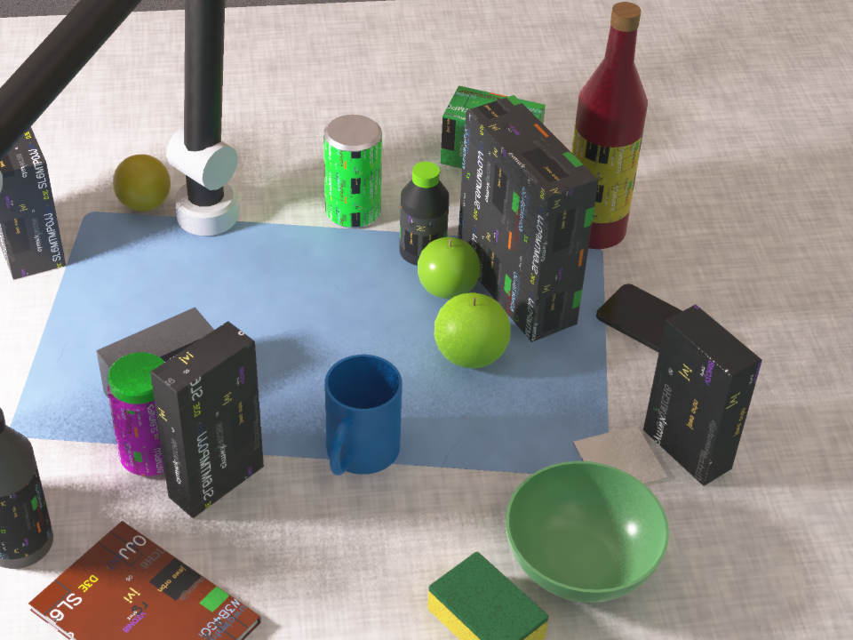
Q1. Ignore everything else; how wide is the mug located at <362, 429> (metres)? Tell me briefly.
A1. The physical width of the mug located at <362, 429> comes out to 0.07 metres.

Q2. How far is the book located at <139, 596> from where the picture was taken (metres)? Tell me briefly.
A2. The camera is separated from the book located at <139, 596> by 1.35 metres.

